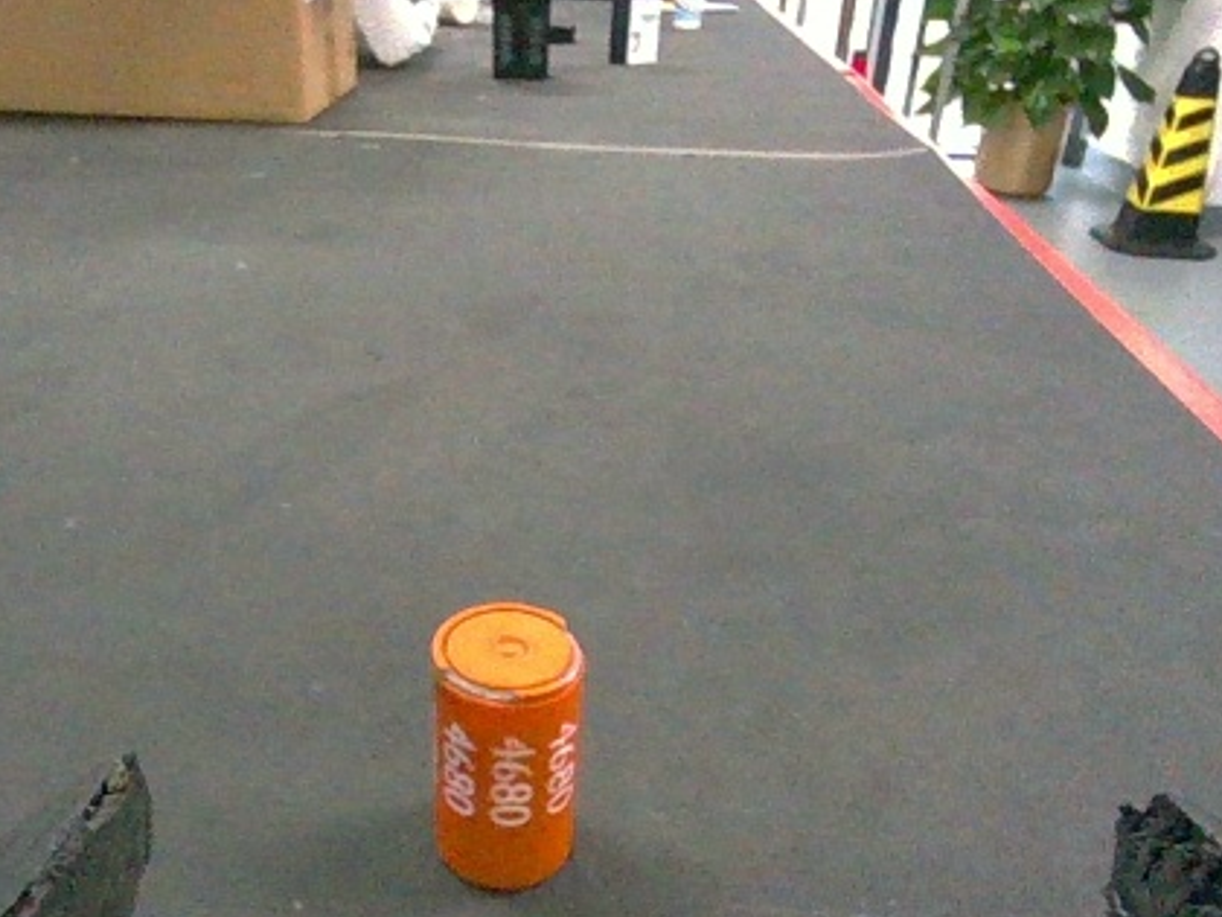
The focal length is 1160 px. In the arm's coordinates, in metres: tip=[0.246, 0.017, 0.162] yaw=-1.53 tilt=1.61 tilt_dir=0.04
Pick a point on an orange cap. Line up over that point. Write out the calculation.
Orange cap: at (510, 743)
Where the gripper would land: below the picture
Gap right in the picture ≈ -0.004 m
Gap up in the picture ≈ 0.188 m
Picture right, in the arm's axes = (cos(yaw), sin(yaw)) = (cos(-1.53), sin(-1.53)) = (0.041, -0.999)
Picture up, in the arm's axes = (-sin(yaw), cos(yaw)) = (0.999, 0.041)
Move = gap right × picture right + gap up × picture up = -0.004 × (0.041, -0.999) + 0.188 × (0.999, 0.041) = (0.188, 0.012) m
Goal = tip + move = (0.246, 0.017) + (0.188, 0.012) = (0.434, 0.029) m
Length of the move = √(0.188² + 0.012²) = 0.188 m
Lined up before the move (within 0.02 m)? 0.188 ≥ 0.02, so no
